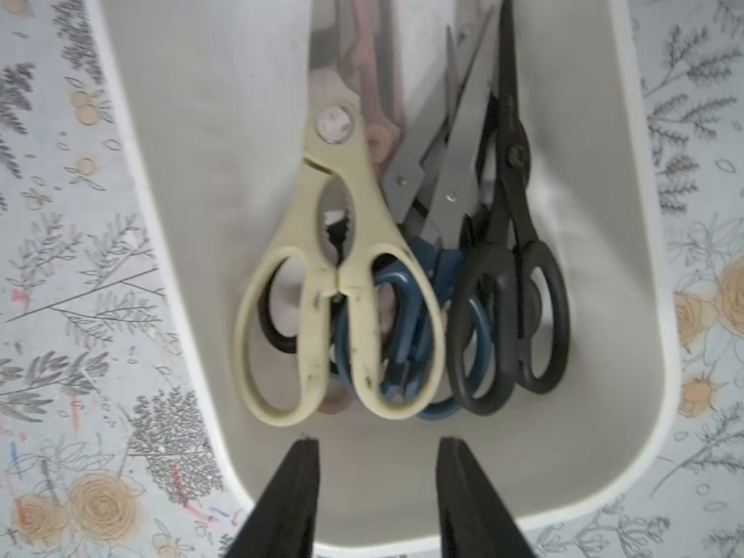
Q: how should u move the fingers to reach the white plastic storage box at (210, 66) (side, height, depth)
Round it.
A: In the tool frame, the white plastic storage box at (210, 66) is offset from the fingertips by 8 centimeters to the left, 7 centimeters up and 14 centimeters forward.
